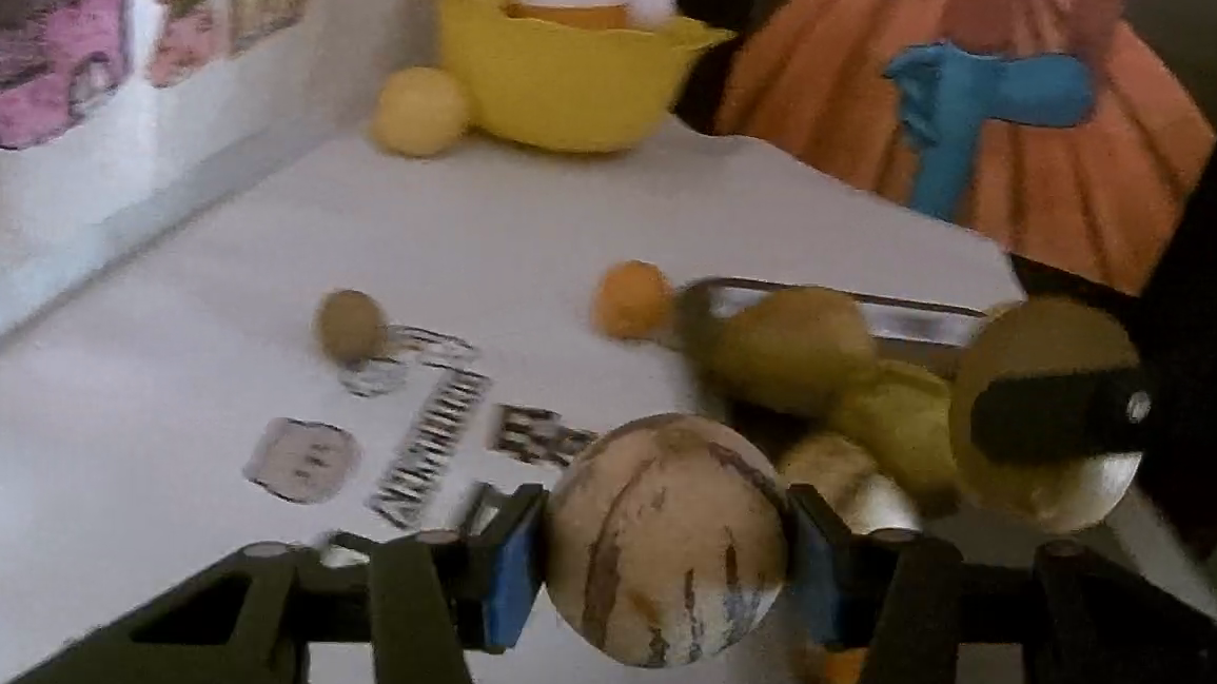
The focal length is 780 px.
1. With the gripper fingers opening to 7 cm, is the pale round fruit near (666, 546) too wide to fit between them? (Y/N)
N
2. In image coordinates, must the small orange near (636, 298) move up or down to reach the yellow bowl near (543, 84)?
Up
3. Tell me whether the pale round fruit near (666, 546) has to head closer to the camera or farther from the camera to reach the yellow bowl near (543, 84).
Farther
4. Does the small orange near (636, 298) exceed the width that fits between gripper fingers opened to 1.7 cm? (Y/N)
Y
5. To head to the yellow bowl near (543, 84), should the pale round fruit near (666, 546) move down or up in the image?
Up
